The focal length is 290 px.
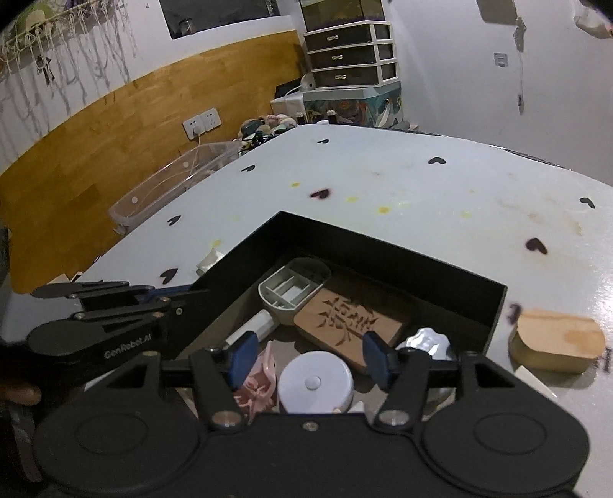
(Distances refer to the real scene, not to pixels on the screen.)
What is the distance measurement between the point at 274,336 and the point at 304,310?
0.125 feet

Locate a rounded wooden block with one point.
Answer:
(556,341)

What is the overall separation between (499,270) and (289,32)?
1.541m

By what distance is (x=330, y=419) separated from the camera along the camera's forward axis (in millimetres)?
57

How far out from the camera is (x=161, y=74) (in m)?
0.812

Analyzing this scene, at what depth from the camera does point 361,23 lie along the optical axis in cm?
77.3

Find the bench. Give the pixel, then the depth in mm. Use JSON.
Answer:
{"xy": [422, 192], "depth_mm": 349}

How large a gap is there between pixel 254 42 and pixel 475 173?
1.249 meters

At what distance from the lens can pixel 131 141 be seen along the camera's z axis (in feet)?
2.776

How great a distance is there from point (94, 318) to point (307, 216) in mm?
284

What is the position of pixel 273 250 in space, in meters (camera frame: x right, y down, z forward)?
(-0.037, -0.014, 0.261)

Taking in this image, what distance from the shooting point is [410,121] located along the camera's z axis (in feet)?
3.777

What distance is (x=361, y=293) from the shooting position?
0.224m

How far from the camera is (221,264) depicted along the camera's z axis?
221mm

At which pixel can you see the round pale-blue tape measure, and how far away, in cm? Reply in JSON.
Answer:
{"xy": [314, 385], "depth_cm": 18.0}

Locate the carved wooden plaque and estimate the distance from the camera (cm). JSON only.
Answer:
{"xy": [347, 318], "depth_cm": 21.0}

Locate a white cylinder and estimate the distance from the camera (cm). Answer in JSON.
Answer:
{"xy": [260, 323], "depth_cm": 22.6}

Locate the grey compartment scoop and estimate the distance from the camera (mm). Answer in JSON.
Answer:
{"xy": [292, 289], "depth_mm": 246}

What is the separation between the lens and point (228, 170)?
0.563 meters

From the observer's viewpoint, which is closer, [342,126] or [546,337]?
[546,337]

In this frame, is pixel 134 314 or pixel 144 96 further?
pixel 144 96

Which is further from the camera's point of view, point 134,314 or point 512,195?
point 512,195

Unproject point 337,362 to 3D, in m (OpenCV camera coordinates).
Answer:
(0.017, 0.067, 0.189)
